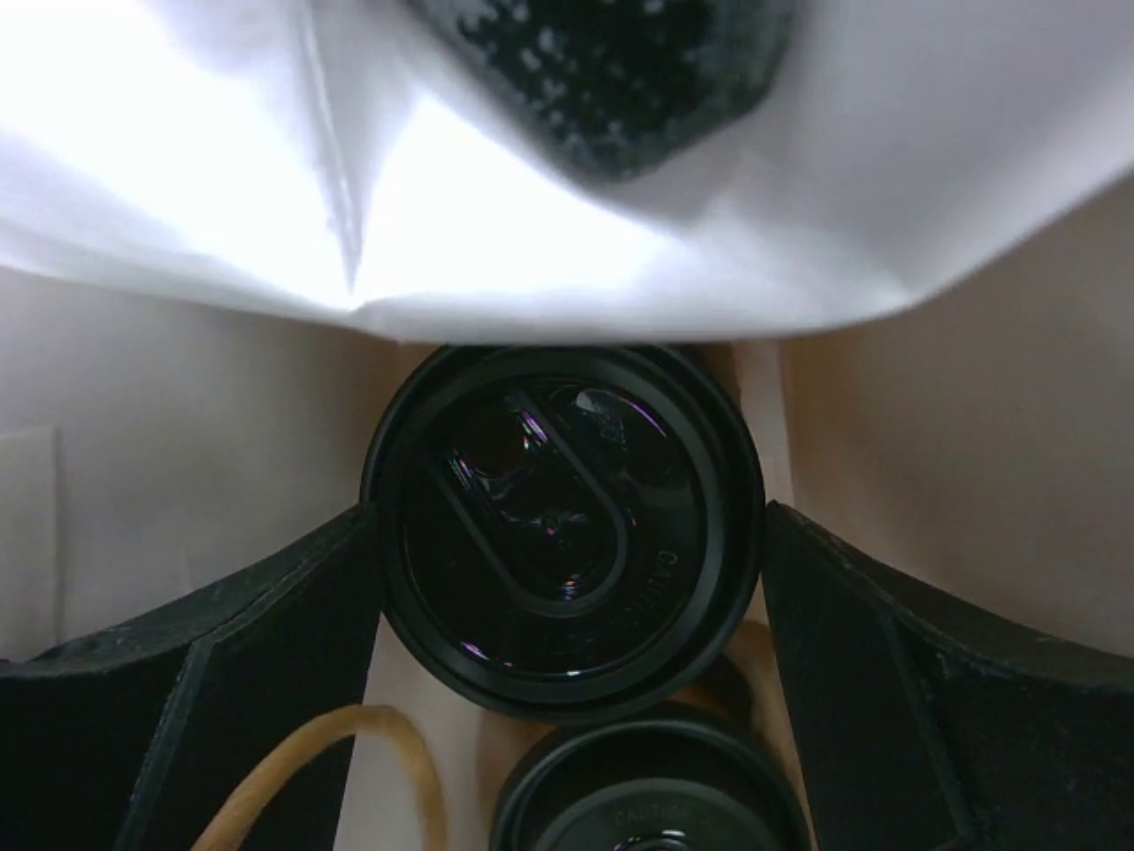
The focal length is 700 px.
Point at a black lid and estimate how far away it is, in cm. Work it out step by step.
Position in the image: (569, 495)
Edges: (380, 535), (759, 535)
Apparent span = 759 - 380 = 379 px
Real span ≈ 7.4 cm
Distance = focal length · real span / apparent span = 700 · 7.4 / 379 = 13.7 cm
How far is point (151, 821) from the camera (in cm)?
6.9
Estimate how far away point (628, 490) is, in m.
0.13
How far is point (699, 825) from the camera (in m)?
0.14
